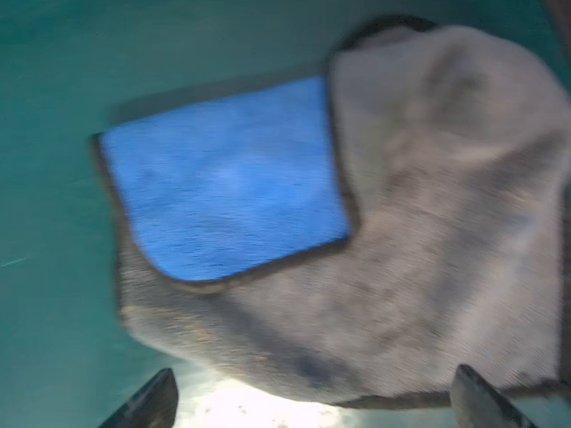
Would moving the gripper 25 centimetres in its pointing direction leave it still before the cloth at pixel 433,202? No
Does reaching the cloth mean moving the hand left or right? To center on the cloth, the arm must translate right.
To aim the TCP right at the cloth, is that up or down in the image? Aiming the end effector at the cloth requires, in the camera image, a move up.
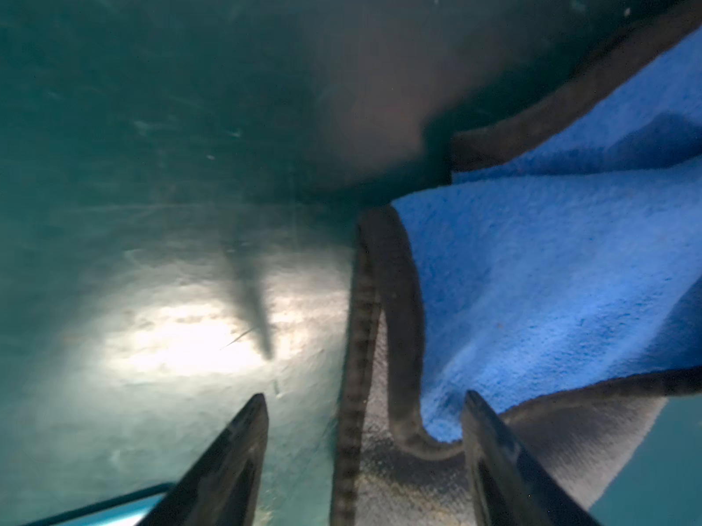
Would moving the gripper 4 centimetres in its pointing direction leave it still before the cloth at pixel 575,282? No
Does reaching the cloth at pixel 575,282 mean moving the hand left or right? To center on the cloth at pixel 575,282, the arm must translate right.
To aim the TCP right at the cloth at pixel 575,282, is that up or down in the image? Aiming the end effector at the cloth at pixel 575,282 requires, in the camera image, a move up.
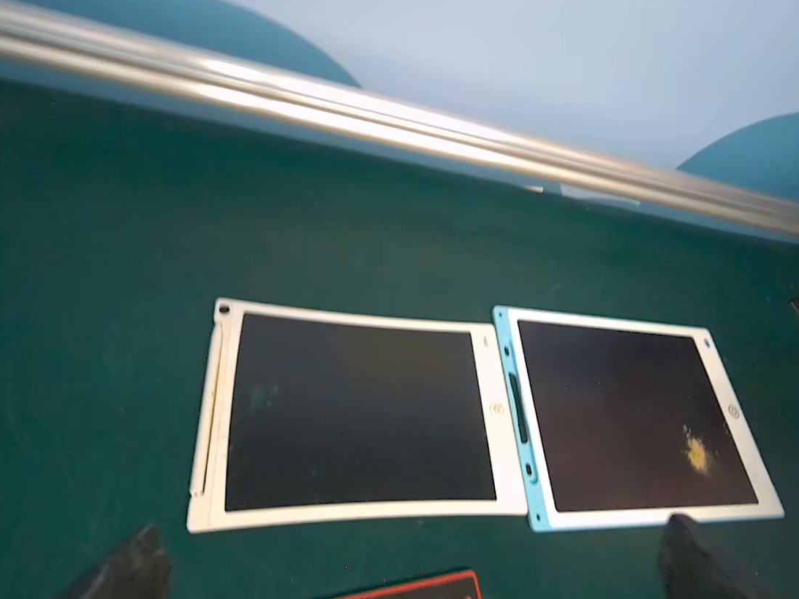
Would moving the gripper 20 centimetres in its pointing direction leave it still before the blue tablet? Yes
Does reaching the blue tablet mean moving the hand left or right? To center on the blue tablet, the arm must translate right.
